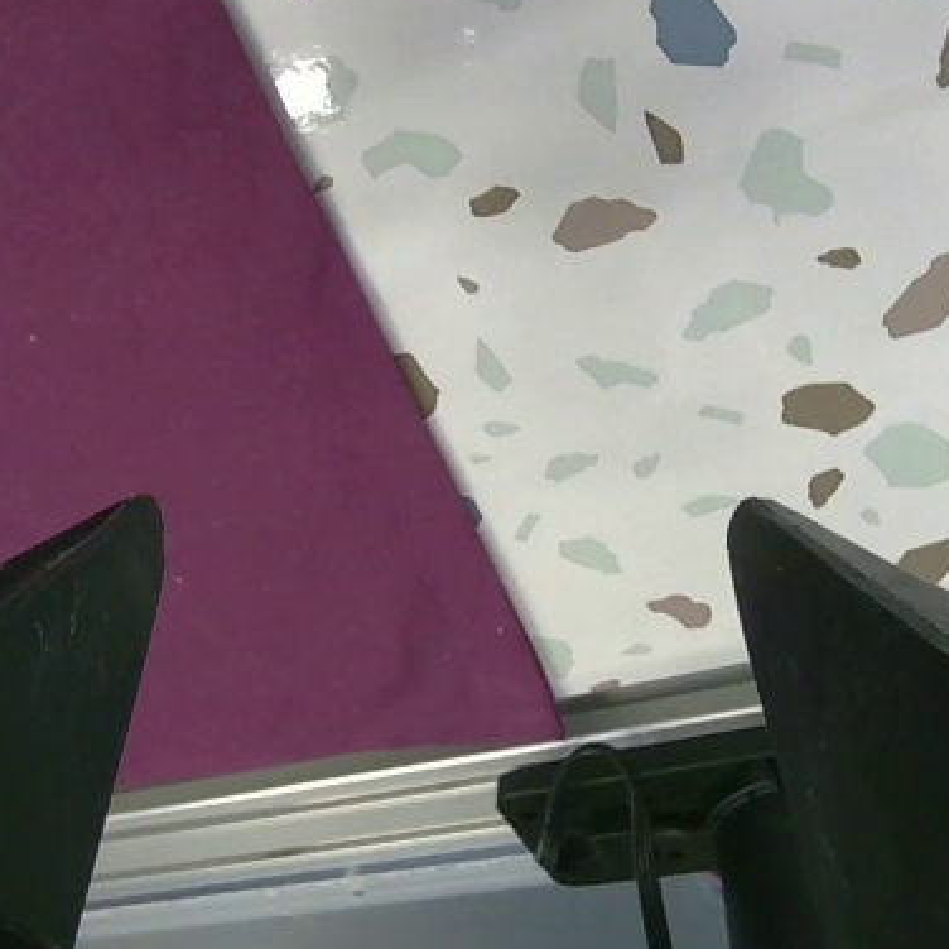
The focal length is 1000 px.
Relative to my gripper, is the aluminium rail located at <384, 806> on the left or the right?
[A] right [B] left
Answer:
B
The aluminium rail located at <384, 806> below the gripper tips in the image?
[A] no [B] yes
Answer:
B
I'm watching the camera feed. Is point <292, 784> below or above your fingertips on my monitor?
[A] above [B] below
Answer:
B
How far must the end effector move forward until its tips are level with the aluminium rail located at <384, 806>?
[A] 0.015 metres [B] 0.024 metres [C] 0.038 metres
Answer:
C
